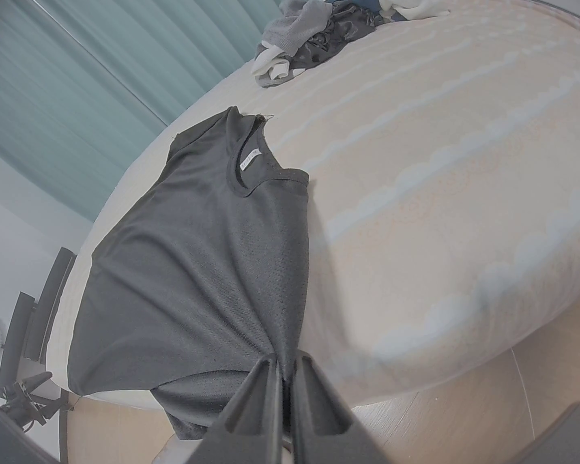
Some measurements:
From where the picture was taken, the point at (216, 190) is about 8.7 inches away.
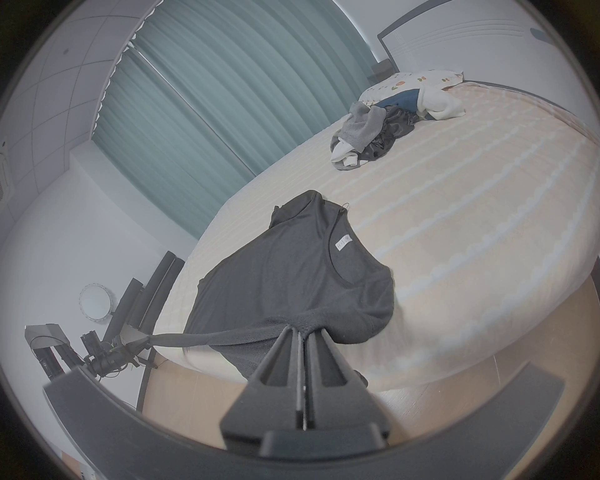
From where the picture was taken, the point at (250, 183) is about 53.8 inches away.
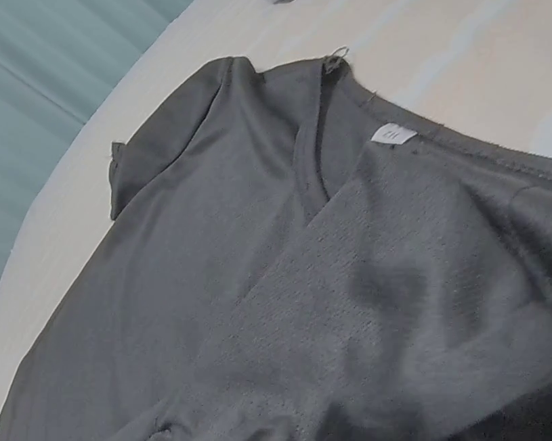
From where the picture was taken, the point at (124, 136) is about 21.1 inches away.
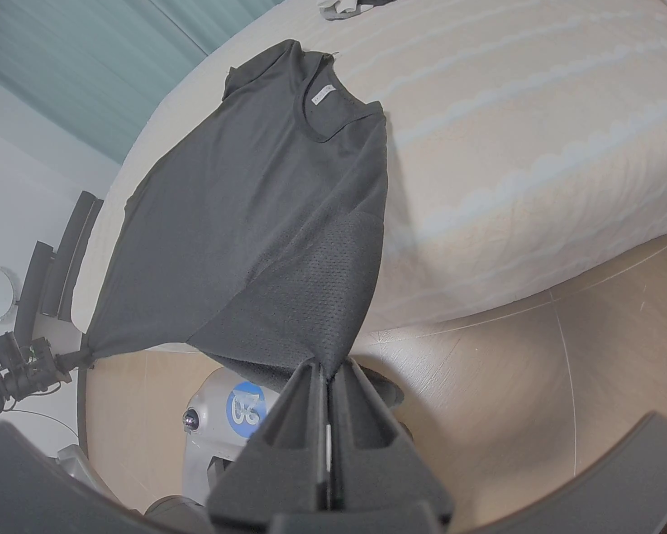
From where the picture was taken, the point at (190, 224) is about 11.0 inches away.
